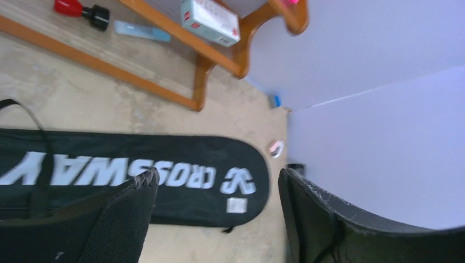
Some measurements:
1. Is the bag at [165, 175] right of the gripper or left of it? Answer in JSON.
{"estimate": "left"}
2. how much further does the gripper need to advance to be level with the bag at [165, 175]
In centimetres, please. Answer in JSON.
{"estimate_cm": 16.6}
